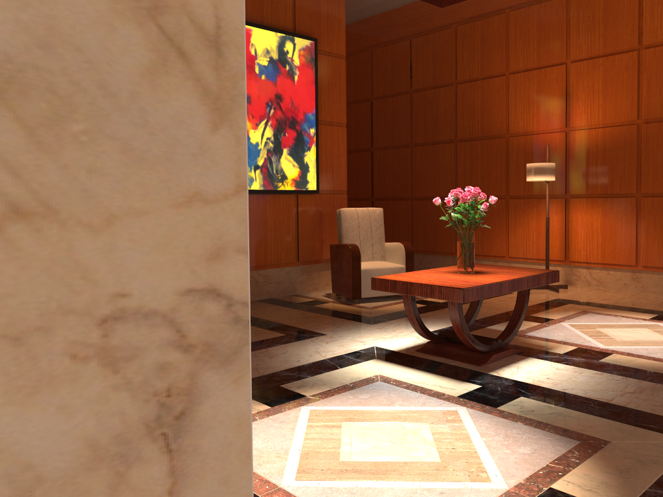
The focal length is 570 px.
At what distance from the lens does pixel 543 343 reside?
413 cm

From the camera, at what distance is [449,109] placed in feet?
26.6

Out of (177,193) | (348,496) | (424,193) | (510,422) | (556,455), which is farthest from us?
(424,193)

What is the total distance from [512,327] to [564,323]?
111 cm

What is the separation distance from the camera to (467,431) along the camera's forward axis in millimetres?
2572

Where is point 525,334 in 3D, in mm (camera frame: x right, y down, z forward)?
(1491, 836, 4410)

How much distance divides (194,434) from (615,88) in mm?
7163

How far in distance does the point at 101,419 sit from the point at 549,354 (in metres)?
3.99

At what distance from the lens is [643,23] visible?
20.4ft

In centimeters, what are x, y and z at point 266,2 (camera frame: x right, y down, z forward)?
(-68, -234, 603)

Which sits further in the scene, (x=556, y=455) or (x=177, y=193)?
(x=556, y=455)

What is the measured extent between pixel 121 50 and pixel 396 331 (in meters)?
4.45

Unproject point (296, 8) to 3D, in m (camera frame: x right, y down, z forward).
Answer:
(-0.38, -2.38, 6.31)

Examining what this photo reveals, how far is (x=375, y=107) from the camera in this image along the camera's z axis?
9127 millimetres

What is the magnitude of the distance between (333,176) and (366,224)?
779mm

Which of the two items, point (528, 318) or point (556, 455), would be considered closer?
point (556, 455)

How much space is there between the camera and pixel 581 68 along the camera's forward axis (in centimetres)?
671

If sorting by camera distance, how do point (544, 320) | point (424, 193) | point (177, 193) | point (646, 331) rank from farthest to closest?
1. point (424, 193)
2. point (544, 320)
3. point (646, 331)
4. point (177, 193)

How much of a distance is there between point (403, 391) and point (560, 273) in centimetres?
463

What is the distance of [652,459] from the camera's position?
2275 mm

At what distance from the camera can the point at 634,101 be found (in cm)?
630

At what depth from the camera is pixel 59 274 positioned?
228 millimetres

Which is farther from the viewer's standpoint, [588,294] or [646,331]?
[588,294]
